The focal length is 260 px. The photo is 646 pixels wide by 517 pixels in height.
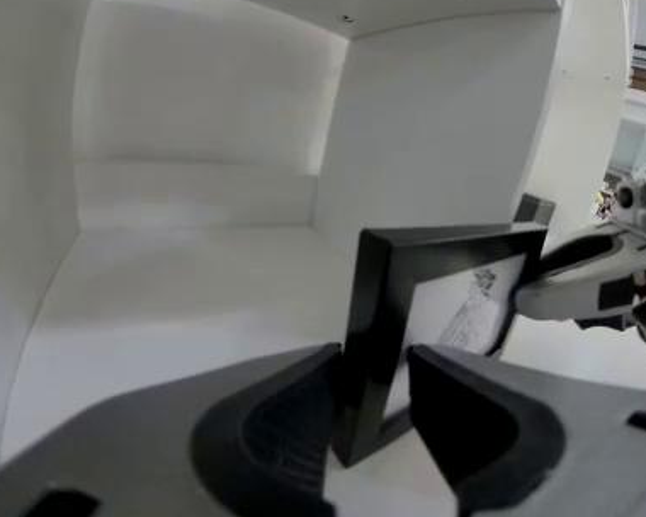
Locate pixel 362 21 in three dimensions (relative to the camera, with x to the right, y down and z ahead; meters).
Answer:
(0.025, -0.211, 0.171)

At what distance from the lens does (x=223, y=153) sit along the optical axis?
0.272 metres

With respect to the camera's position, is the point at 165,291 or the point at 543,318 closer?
the point at 543,318

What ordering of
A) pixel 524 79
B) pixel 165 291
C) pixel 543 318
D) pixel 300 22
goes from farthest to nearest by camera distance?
pixel 300 22
pixel 165 291
pixel 543 318
pixel 524 79

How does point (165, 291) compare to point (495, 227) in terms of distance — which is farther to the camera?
point (165, 291)

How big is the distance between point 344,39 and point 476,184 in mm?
260

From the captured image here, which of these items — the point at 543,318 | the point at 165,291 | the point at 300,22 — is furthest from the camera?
the point at 300,22

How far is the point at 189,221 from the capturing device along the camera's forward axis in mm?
271

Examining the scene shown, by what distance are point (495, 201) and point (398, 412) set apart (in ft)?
0.421

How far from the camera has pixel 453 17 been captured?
11.8 centimetres

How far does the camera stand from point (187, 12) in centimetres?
17.9

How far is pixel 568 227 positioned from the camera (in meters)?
0.517

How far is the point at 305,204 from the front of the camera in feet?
1.054

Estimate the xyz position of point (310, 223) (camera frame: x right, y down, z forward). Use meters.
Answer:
(-0.017, -0.044, 0.333)

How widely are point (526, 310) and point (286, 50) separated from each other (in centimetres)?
33.5

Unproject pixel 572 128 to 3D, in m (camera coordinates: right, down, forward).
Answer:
(0.689, -0.355, 0.445)

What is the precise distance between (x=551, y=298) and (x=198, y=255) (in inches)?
10.64

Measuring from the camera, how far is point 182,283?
0.193 m

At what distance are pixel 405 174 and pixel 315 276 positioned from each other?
0.384 feet

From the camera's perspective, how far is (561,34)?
0.222 ft

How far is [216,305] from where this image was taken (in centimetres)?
17.9

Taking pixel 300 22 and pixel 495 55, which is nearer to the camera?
pixel 495 55

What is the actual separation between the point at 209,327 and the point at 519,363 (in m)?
0.230
